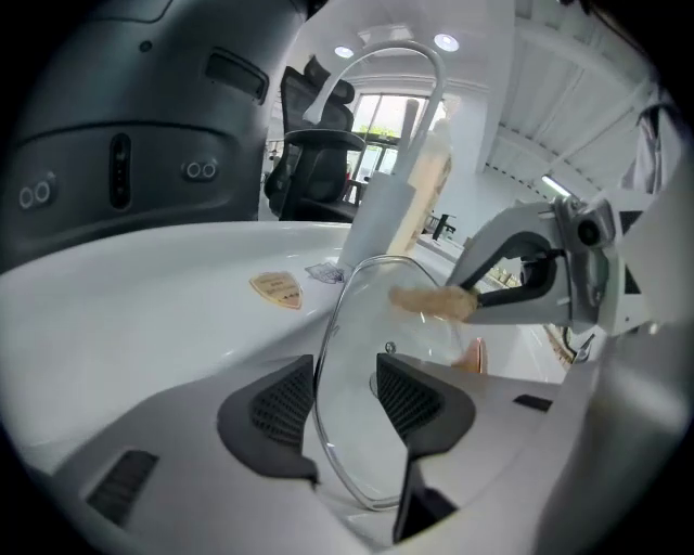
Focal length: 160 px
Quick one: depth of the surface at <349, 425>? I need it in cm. Roughly 16.3cm
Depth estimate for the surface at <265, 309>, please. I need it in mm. Roughly 101mm
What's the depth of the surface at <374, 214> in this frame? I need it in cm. Roughly 16.9cm
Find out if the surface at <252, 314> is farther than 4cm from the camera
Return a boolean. True
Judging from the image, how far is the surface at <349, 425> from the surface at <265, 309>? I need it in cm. Roughly 18.7cm
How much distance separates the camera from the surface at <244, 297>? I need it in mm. Roughly 101mm
